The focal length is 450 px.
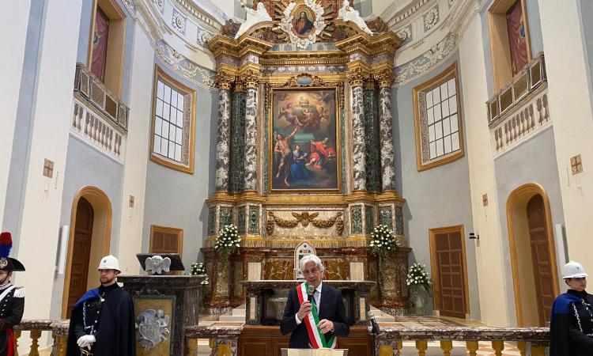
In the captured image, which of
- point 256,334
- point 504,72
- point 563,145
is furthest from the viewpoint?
point 504,72

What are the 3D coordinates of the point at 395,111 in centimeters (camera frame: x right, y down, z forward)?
(316, -213, 1431)

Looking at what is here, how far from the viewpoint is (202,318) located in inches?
449

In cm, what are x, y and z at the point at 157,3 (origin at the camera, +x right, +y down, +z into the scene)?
(-392, -493, 1268)

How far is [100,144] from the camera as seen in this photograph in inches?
368

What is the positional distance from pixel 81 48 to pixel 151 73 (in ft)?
11.1

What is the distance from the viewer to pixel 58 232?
25.2ft

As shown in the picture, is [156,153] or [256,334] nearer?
[256,334]

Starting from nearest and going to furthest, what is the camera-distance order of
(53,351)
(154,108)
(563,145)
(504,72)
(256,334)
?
(53,351), (256,334), (563,145), (504,72), (154,108)

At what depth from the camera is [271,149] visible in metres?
14.3

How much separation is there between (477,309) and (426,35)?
313 inches

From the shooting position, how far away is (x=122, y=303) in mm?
3502

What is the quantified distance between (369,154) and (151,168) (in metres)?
6.50

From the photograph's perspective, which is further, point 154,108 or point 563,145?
point 154,108

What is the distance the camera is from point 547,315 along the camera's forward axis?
27.0ft

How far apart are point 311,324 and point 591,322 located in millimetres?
2269

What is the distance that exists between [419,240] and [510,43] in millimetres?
5796

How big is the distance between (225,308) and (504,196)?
25.7ft

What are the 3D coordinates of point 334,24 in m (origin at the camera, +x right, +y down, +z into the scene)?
(1.27, -5.17, 15.16)

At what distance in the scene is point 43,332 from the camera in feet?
23.3

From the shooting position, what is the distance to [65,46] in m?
7.91

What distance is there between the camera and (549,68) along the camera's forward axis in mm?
7391
